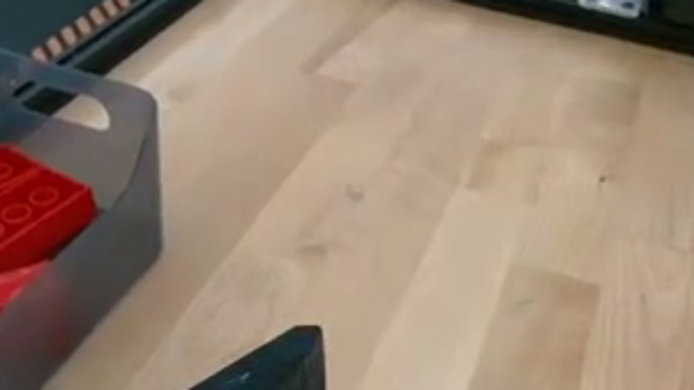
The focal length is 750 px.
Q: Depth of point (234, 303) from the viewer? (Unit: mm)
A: 371
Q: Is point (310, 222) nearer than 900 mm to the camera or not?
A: Yes.
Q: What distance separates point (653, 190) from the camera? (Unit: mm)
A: 440
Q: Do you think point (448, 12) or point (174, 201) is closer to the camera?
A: point (174, 201)
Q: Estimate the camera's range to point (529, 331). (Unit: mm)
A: 356
